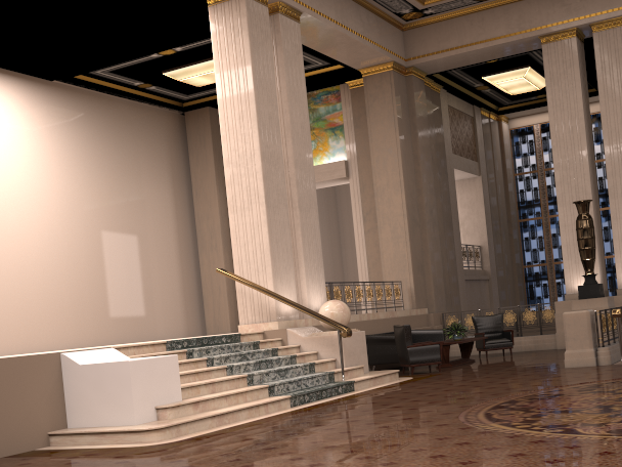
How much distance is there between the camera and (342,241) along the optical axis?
95.1 feet

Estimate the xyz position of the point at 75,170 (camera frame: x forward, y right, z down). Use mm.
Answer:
(18755, -4821, -1265)

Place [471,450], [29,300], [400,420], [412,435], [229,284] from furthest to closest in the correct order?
[229,284] → [29,300] → [400,420] → [412,435] → [471,450]

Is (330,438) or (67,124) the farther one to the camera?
(67,124)

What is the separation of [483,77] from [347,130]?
3754 mm

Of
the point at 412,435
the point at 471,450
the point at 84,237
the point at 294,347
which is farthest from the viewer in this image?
the point at 84,237

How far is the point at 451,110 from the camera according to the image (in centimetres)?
2284

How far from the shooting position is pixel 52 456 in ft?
27.6

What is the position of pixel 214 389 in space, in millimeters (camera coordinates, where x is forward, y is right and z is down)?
(10636, -1153, 1858)

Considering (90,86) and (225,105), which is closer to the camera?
(225,105)

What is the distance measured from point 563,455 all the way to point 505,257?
65.0 feet

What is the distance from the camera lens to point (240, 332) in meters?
14.3

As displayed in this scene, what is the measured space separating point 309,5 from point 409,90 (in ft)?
14.9

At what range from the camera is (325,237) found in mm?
28152

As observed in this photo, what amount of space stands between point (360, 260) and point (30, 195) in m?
7.27

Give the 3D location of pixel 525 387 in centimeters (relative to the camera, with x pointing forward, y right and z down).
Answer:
(1054, 255, 183)

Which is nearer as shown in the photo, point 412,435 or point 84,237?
point 412,435

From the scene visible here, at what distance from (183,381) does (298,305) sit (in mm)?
2887

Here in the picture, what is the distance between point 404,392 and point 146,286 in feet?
32.9

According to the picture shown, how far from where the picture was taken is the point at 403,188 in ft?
63.3

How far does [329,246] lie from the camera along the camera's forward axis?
28303 millimetres

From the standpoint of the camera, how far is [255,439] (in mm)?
8105

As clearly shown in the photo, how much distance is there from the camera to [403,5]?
18781mm
